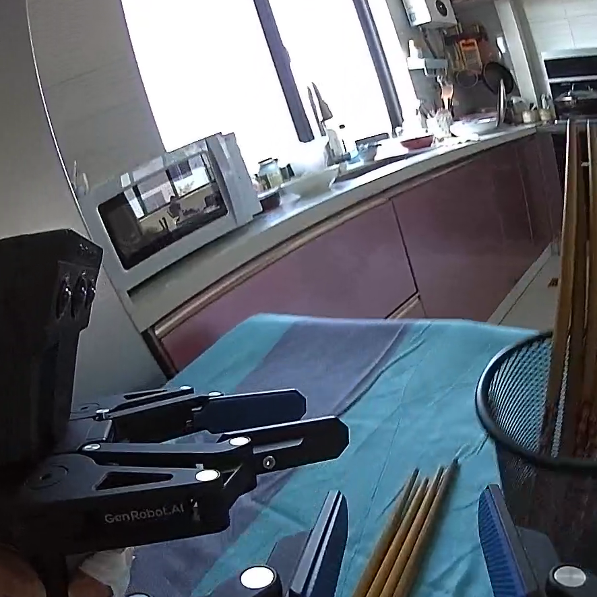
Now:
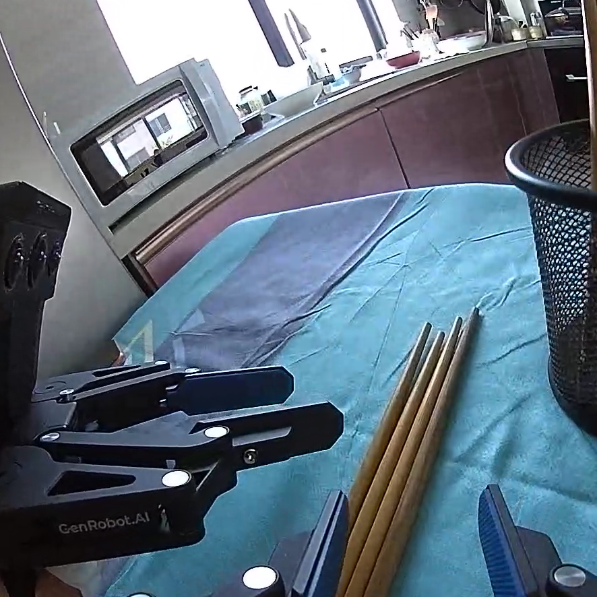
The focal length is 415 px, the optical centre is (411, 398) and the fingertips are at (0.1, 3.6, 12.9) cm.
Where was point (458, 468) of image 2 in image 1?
[429, 591]
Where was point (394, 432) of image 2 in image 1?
[385, 557]
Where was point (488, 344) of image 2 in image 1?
[462, 490]
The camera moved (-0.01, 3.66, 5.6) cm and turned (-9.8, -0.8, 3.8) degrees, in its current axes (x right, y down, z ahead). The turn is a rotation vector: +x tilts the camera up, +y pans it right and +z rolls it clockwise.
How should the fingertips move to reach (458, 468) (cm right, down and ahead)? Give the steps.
Match in image 1: (429, 591)
Lens distortion: too large to triangulate
Depth by eye ≈ 15.4 cm
Right of the camera = (x - centre x) * depth / focal length = (458 - 411) * 15.4 / 415 = 1.7 cm
Down from the camera = (y - centre y) * depth / focal length = (468 - 398) * 15.4 / 415 = 2.6 cm
Offset = (right, down, depth) - fingertips = (1.7, 2.6, 15.4) - (0.1, 3.6, 12.9) = (1.6, -1.0, 2.5) cm
Between the fingers? no
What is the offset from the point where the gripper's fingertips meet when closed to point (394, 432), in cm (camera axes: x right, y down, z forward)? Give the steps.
Match in image 1: (385, 557)
Lens distortion: too large to triangulate
Depth by eye ≈ 17.0 cm
Right of the camera = (x - centre x) * depth / focal length = (394 - 411) * 17.0 / 415 = -0.7 cm
Down from the camera = (y - centre y) * depth / focal length = (432 - 398) * 17.0 / 415 = 1.4 cm
Offset = (right, down, depth) - fingertips = (-0.7, 1.4, 17.0) - (0.1, 3.6, 12.9) = (-0.8, -2.2, 4.1) cm
Between the fingers? no
